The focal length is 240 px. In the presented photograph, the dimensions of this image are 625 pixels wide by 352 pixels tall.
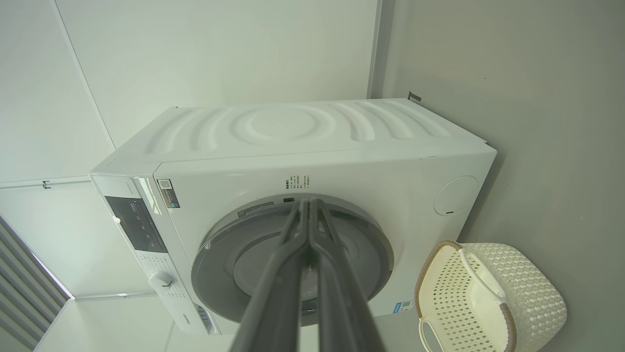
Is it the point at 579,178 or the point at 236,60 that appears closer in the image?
the point at 579,178

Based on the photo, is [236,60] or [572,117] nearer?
[572,117]

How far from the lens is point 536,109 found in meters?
0.357

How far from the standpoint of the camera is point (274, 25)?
81.0cm

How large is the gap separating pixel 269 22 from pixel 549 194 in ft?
2.827

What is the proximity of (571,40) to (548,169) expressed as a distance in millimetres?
178

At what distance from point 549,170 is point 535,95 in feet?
0.384

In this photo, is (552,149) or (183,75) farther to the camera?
(183,75)

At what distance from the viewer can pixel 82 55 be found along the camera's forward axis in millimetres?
744

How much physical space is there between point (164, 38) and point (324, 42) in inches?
20.95

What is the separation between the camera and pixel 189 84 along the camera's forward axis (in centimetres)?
84.7

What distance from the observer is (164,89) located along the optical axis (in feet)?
2.755

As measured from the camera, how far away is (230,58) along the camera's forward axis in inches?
32.66

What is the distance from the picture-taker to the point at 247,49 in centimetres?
82.8

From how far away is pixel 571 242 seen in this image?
325mm

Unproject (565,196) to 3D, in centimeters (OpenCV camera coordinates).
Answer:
(36.6, 3.4, 33.0)

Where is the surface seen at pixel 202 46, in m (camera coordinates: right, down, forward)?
(-0.357, -0.421, 0.797)

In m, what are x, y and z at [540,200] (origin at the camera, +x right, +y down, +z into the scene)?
(0.360, 0.043, 0.364)

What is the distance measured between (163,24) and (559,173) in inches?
40.84

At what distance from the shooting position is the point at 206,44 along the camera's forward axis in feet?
2.610

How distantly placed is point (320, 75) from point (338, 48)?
0.116 m
